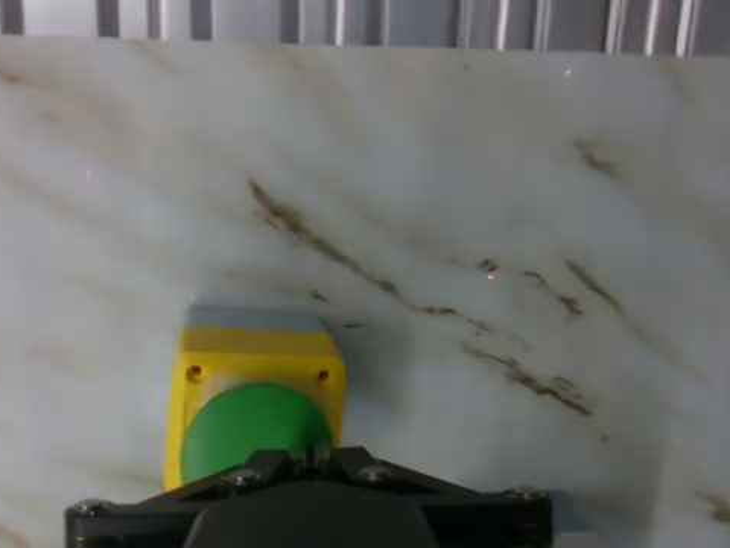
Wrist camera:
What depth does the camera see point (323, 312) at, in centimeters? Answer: Depth: 34.9 centimeters.
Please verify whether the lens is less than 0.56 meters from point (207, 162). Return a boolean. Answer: true
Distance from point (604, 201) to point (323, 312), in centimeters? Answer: Estimated: 15.9 centimeters.
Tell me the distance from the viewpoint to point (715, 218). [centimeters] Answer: It's about 38.7 centimeters away.
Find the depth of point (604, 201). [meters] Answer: 0.370 meters, roughly.
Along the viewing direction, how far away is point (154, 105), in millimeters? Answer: Roughly 306 millimeters from the viewpoint.
